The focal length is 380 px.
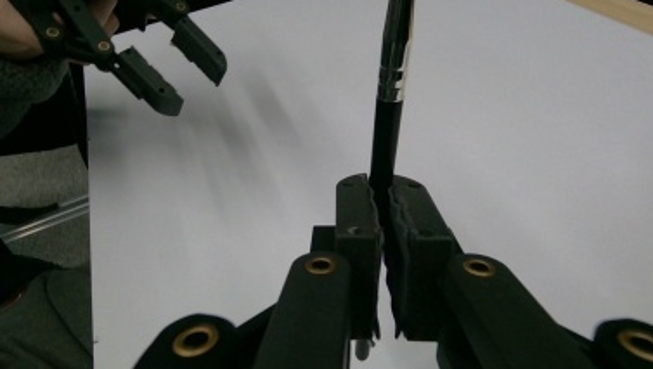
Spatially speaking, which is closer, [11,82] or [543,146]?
[543,146]

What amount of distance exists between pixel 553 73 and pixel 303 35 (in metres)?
0.250

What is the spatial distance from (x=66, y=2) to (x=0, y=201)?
1285mm

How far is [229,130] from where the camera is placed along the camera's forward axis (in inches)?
12.68

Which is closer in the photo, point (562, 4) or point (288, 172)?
point (288, 172)

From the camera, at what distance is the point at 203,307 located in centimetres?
22.0

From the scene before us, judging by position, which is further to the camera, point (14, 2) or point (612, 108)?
point (612, 108)

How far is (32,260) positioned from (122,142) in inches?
8.15

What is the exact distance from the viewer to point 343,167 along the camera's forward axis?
275 mm

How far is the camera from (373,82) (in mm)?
338

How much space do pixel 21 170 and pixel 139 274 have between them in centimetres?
134.0

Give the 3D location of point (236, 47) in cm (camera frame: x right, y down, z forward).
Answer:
(-9.9, -15.2, 41.5)

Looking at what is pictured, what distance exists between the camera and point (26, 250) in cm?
104.7

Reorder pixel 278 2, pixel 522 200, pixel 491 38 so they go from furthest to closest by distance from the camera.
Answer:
pixel 278 2, pixel 491 38, pixel 522 200

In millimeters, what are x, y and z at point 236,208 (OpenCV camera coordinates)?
(-62, 17, 265)

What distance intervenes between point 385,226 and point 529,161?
19.3 cm

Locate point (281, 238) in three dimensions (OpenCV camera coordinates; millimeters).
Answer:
(-29, 34, 243)

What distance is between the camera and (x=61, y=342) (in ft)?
1.060

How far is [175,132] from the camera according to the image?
33.2 cm

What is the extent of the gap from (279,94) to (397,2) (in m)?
0.276

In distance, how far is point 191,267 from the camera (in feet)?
0.784

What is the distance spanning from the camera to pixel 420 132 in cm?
28.7

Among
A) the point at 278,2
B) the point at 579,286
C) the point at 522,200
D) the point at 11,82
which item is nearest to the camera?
the point at 579,286
